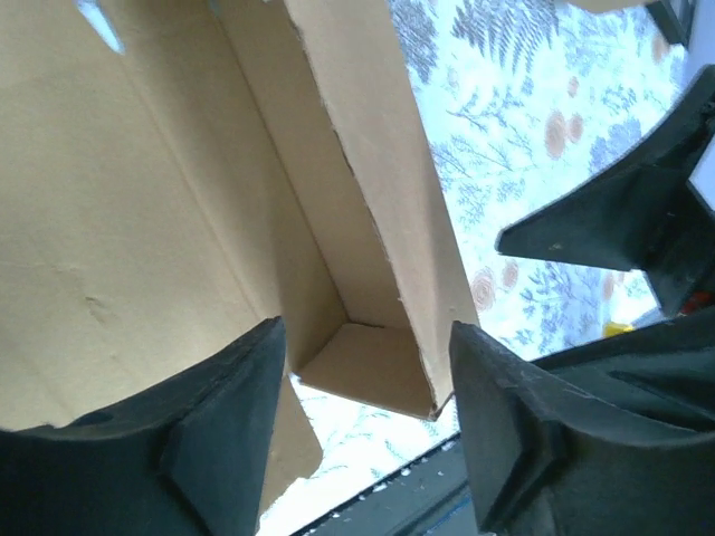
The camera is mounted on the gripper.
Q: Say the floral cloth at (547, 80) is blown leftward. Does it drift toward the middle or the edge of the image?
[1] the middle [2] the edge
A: [1] the middle
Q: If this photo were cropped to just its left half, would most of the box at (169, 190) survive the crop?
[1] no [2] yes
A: [2] yes
